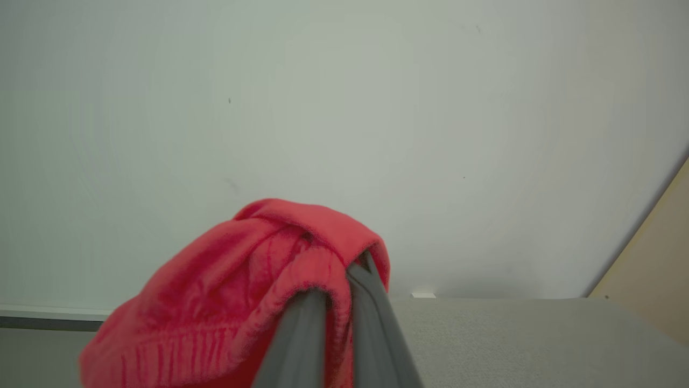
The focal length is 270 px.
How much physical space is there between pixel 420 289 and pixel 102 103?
0.81 meters

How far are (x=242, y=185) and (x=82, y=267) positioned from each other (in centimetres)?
40.0

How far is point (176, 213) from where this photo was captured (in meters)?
0.53

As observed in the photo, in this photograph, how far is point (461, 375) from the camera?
323 mm

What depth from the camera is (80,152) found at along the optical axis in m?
0.45

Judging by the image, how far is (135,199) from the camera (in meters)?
0.51

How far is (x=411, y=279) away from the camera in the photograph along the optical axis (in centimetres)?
72.7

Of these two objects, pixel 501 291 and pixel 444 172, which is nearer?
pixel 444 172

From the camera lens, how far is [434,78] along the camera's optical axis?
0.50 meters

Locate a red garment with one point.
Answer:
(241, 302)

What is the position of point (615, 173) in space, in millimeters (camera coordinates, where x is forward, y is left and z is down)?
(671, -732, -112)

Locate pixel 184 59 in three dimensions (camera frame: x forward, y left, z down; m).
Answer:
(0.423, 0.262, -0.257)

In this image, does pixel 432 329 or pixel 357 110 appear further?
pixel 357 110

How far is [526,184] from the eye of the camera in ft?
2.10

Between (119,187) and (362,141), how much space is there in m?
0.48

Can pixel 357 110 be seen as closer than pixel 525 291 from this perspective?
Yes

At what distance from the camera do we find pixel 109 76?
413 millimetres

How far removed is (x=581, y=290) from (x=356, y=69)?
3.491 ft
